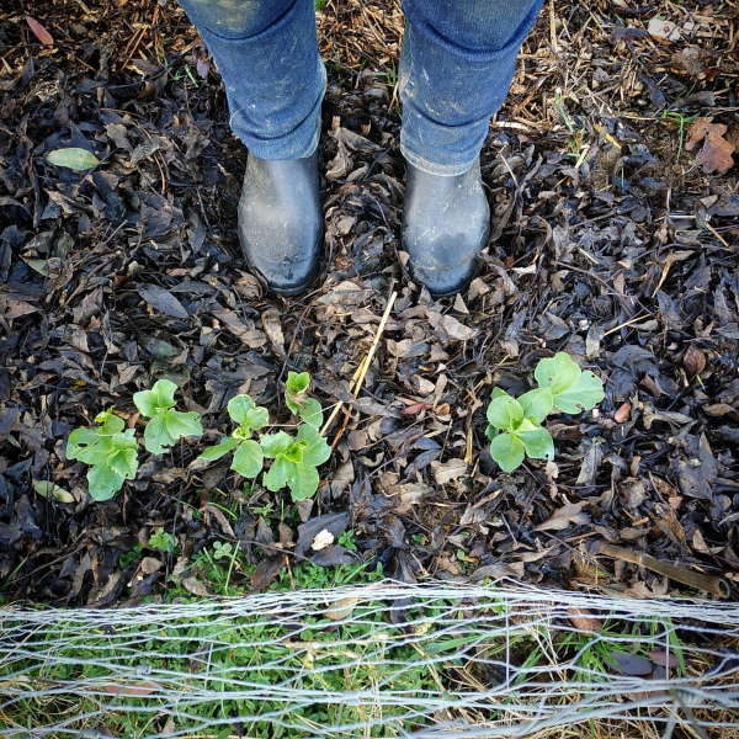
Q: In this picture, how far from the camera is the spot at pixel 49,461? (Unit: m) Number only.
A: 1.220
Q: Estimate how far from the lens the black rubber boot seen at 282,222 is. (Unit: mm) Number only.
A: 1246
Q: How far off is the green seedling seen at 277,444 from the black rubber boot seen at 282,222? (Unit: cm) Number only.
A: 27.8
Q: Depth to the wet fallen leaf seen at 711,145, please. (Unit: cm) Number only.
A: 134.4
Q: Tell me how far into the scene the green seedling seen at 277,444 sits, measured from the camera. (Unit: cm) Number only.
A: 117.5
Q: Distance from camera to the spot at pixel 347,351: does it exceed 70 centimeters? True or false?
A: True
